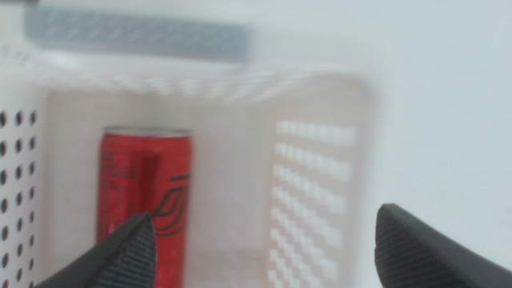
**Question:** Is the red can left or right of the gripper, and by how much?
**Answer:** 69 mm to the left

**Question:** Along the gripper's pointing direction, how far is the fingertip plane from the red can?
**Answer:** 87 mm

